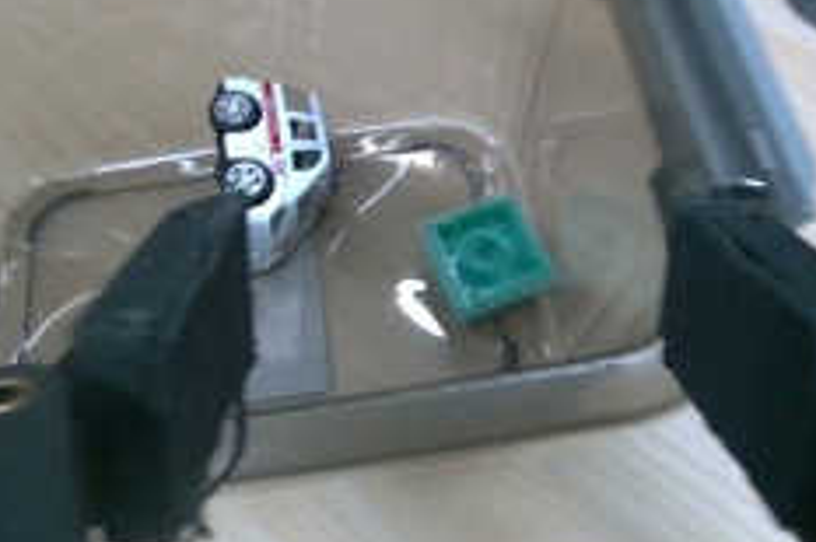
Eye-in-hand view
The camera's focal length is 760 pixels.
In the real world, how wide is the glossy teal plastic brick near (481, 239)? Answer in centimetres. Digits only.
3.5
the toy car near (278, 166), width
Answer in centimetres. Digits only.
4.0
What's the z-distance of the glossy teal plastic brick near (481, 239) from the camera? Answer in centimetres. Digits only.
25.0
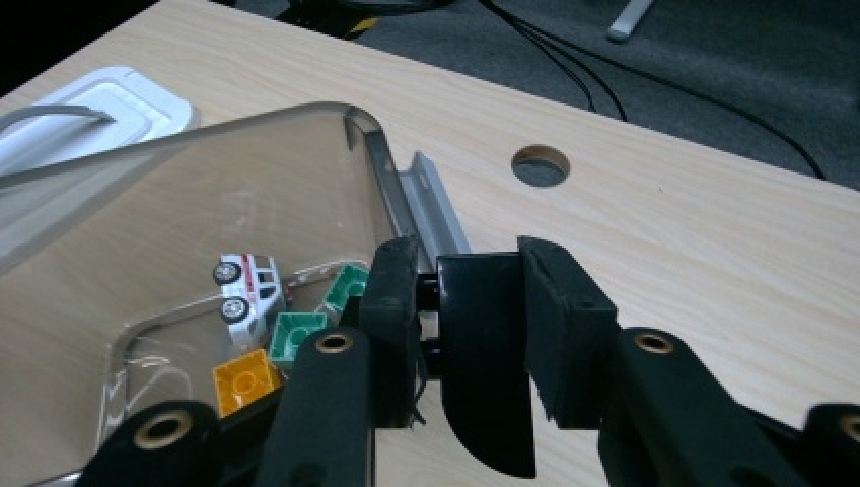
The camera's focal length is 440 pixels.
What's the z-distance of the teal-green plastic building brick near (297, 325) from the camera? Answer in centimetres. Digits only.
28.0
